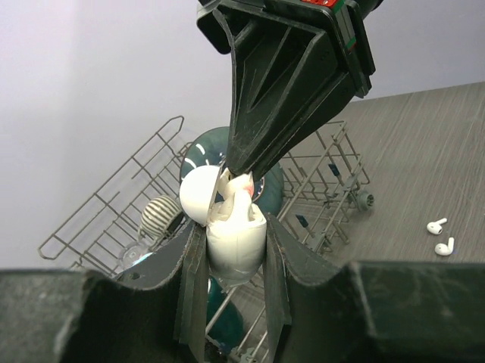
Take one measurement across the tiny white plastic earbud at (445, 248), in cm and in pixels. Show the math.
Actual size ~ 2.5 cm
Edges: (436, 253), (453, 244)
Size in the image = sqrt((453 - 436)**2 + (253 - 244)**2) = 19 px
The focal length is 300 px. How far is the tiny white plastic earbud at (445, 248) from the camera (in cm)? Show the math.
Distance from the camera = focal length * actual size / size in the image = 300 * 2.5 / 19 = 39.5 cm
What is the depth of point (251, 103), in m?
0.163
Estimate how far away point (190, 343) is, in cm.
8.2
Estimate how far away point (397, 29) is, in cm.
66.5
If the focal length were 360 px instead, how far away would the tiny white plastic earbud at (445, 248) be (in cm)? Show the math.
Distance from the camera = focal length * actual size / size in the image = 360 * 2.5 / 19 = 47.4 cm
